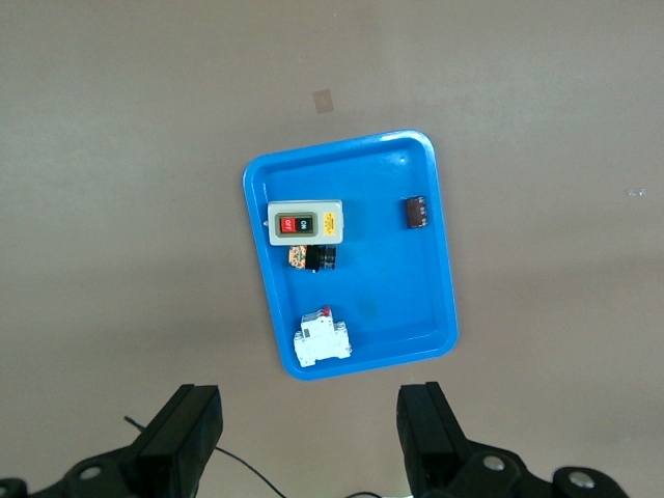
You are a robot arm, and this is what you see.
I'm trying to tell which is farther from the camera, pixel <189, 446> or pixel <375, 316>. Pixel <375, 316>.
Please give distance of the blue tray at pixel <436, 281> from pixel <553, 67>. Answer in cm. 33.9 cm.
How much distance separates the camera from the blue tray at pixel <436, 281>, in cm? 59.0 cm.
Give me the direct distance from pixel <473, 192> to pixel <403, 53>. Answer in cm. 21.7 cm.
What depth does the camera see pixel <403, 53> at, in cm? 54.5 cm.
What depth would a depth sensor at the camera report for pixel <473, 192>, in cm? 58.2 cm.
